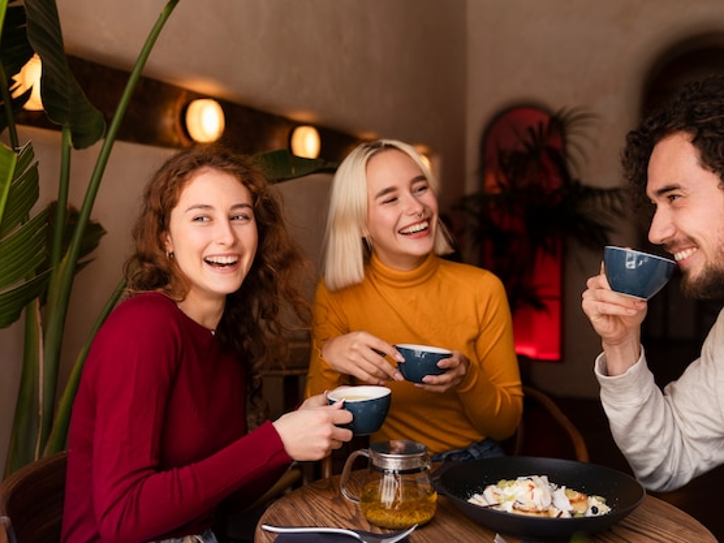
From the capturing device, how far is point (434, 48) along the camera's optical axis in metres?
5.62

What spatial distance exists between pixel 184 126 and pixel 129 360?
5.85 feet

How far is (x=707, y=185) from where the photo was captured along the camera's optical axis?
54.8 inches

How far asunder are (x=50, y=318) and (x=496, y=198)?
13.8 ft

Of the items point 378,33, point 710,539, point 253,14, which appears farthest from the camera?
point 378,33

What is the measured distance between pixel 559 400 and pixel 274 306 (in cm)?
475

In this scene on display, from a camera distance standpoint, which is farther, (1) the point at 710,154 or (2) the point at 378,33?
(2) the point at 378,33

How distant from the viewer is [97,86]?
2474mm

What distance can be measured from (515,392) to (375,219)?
2.11ft

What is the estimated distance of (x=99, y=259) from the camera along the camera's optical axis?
2517 millimetres

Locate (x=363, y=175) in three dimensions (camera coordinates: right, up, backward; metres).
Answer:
(0.01, 0.29, -2.12)

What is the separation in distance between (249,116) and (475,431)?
1.99 meters

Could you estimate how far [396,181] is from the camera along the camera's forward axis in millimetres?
2092

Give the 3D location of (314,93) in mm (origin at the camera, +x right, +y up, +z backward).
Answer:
(-260, 977, -3902)

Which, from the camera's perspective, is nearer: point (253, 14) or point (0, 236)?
point (0, 236)

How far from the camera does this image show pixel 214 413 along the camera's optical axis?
62.1 inches

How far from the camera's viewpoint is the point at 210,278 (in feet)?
5.07

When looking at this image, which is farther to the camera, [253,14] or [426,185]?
[253,14]

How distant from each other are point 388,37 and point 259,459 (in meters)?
4.00

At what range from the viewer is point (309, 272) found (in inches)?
77.9

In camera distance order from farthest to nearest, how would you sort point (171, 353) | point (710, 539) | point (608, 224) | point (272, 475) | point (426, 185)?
point (608, 224) → point (426, 185) → point (272, 475) → point (171, 353) → point (710, 539)

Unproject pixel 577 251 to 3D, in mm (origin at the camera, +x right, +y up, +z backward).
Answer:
(1805, 164, -5912)

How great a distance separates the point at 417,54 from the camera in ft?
17.3
